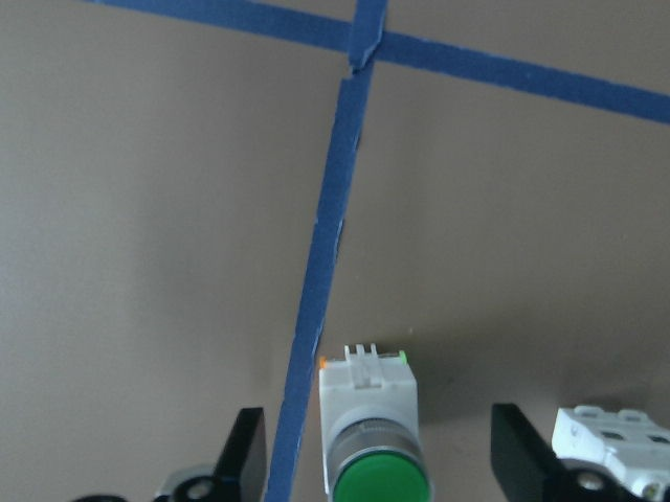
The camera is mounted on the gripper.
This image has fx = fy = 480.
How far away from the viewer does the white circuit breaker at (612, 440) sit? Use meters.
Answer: 0.162 m
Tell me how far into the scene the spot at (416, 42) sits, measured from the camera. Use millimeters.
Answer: 163 mm
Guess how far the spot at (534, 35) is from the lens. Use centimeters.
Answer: 16.4 cm
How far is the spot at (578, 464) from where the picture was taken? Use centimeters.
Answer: 16.9 cm
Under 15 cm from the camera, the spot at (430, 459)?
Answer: no
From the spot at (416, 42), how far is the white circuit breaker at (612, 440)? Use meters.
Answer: 0.150 m
